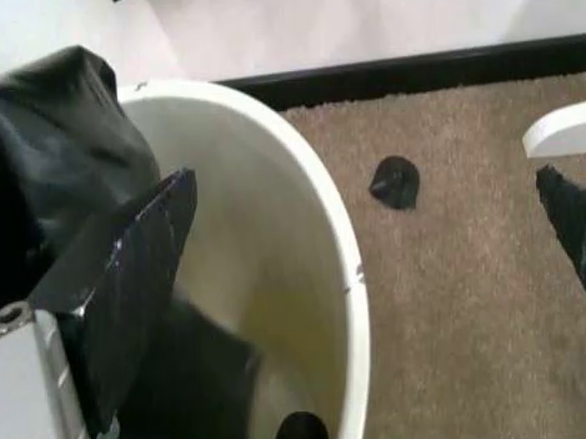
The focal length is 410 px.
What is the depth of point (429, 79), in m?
0.59
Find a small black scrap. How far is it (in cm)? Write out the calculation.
Pixel: (395, 180)
Endpoints: (372, 177), (419, 187)
Span in pixels = sqrt((419 - 372)^2 + (187 - 177)^2) = 48 px
Physical span ≈ 6.2 cm
Distance = focal length * physical span / span in pixels = 410 * 6.2 / 48 = 53.0 cm
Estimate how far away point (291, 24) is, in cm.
52.5
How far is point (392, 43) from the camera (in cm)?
55.1
